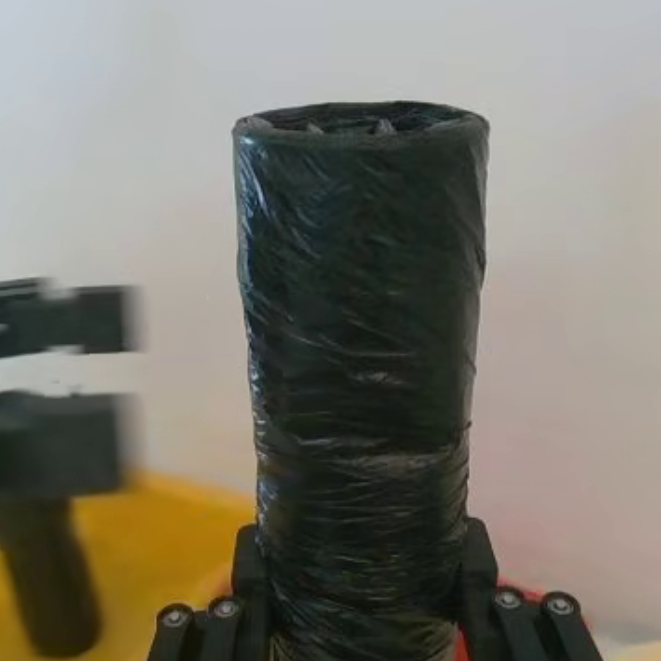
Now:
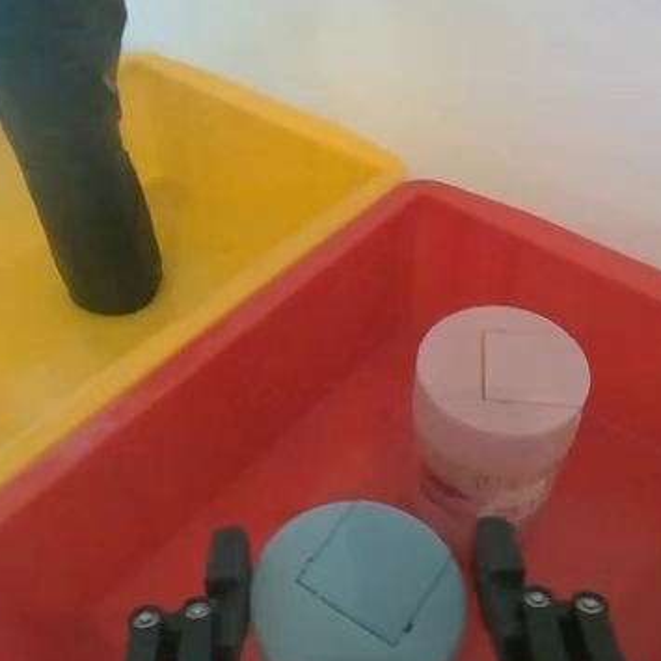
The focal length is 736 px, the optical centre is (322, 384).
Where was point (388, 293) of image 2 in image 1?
hidden
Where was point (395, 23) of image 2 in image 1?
hidden
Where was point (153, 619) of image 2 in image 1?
on the gripper
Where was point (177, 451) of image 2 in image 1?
out of view
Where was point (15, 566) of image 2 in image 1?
out of view
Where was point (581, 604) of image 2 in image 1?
on the gripper
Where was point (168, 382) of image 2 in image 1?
out of view
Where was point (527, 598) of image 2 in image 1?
on the gripper
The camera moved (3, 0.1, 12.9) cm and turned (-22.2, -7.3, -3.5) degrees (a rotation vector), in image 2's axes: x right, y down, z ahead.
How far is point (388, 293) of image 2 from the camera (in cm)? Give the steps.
Same point in image 1: hidden, so can't triangulate
Depth ≈ 29.8 cm
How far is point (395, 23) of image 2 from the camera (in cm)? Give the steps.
Same point in image 1: hidden, so can't triangulate
Depth ≈ 33.6 cm
